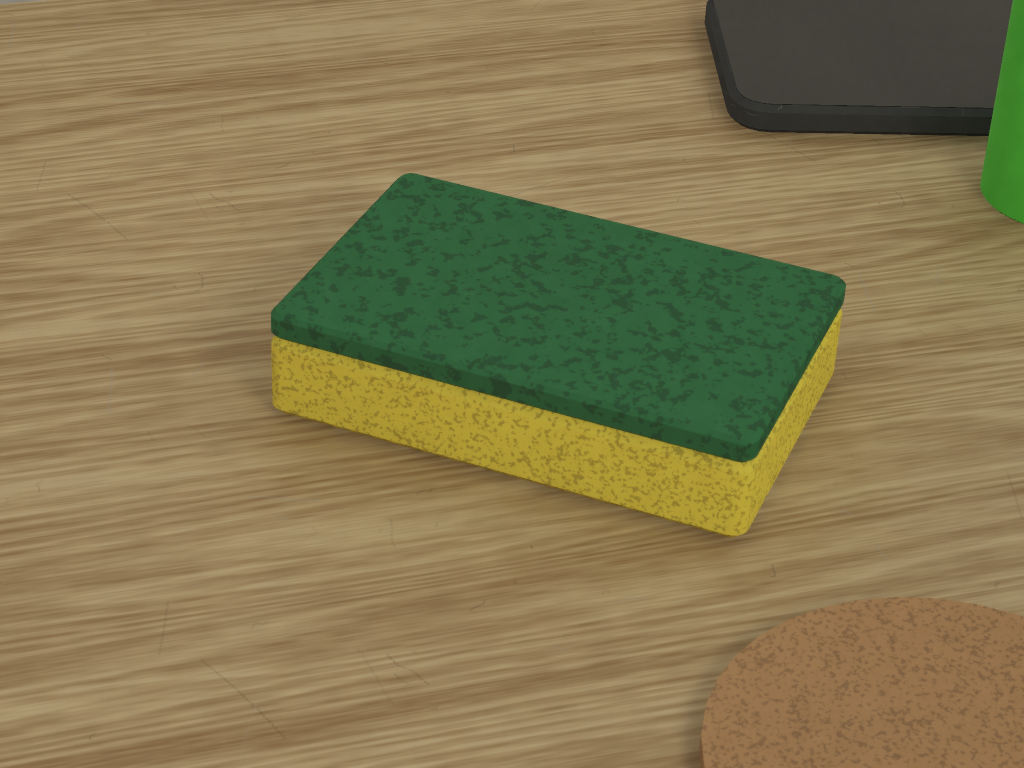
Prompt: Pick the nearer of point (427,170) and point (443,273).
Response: point (443,273)

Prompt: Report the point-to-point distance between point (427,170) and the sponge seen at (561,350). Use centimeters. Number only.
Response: 12.7

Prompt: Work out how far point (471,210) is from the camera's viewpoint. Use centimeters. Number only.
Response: 52.8

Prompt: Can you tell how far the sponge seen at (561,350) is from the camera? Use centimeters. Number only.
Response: 48.2

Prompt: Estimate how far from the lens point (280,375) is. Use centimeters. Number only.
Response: 49.6

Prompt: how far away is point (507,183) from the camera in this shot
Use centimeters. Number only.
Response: 59.2

